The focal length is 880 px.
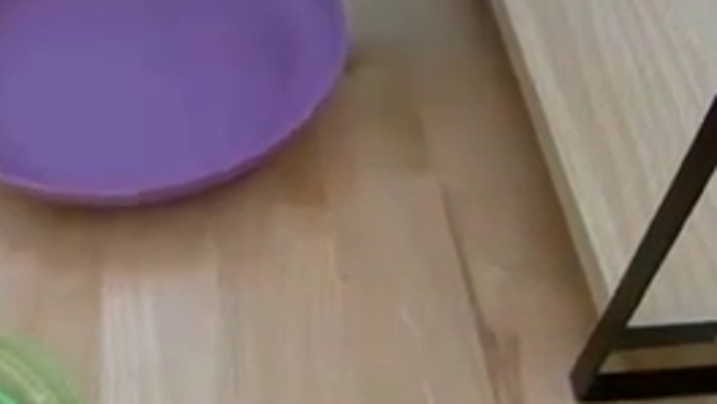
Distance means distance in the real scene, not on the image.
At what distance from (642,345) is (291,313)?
0.120m

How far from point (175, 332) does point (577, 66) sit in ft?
0.601

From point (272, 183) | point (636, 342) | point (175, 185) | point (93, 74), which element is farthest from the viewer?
point (93, 74)

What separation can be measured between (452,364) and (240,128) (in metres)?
0.144

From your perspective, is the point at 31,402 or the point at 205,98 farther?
the point at 205,98

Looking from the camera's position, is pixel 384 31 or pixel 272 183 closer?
pixel 272 183

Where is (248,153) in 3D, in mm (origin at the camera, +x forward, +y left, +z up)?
(360, 45, 20)

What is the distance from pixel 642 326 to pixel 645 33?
0.139 metres

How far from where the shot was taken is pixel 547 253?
0.360 meters

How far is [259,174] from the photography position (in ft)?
1.252

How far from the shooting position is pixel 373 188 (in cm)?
37.9

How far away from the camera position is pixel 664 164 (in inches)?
13.00

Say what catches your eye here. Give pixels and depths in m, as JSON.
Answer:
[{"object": "black bracket", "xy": [707, 153], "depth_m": 0.228}]

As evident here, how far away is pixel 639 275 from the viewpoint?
0.268 meters

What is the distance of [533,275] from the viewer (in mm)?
352

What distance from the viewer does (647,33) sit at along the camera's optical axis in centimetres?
37.7

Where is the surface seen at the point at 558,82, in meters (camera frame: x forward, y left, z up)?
(0.358, -0.072, 0.043)

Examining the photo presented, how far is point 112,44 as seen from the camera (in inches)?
17.02
